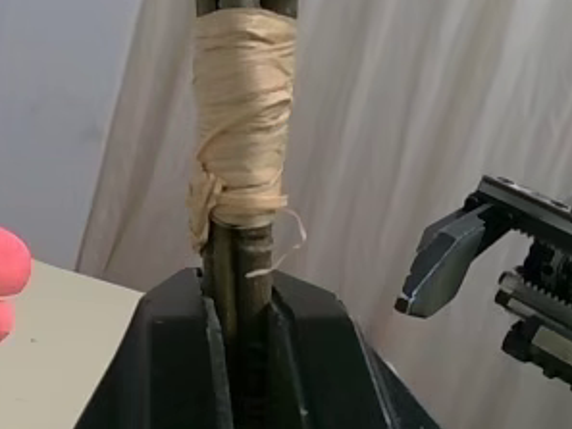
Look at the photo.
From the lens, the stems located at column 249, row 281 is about 0.09 m away.
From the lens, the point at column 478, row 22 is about 1.33 m away.
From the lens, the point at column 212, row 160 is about 0.08 m away.
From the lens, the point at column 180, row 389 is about 0.07 m away.
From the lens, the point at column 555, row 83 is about 1.36 m away.
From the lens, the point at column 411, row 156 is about 1.39 m away.
